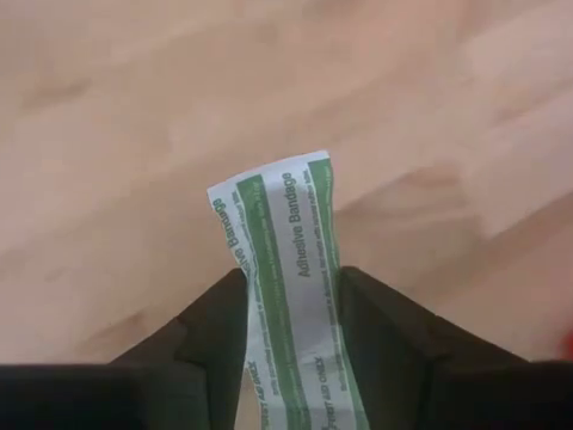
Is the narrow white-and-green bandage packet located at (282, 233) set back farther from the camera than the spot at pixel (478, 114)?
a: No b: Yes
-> a
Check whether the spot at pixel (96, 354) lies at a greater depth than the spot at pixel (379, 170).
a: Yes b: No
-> b
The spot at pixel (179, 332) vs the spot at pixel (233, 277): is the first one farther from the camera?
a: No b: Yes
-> a
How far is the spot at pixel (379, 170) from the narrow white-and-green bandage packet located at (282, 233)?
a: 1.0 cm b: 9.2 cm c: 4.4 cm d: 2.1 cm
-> b
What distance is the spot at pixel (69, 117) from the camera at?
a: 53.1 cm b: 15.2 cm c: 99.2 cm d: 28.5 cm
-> b
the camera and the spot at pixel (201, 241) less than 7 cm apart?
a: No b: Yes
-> a
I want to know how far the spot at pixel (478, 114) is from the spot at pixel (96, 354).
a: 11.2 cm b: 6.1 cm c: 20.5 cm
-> c
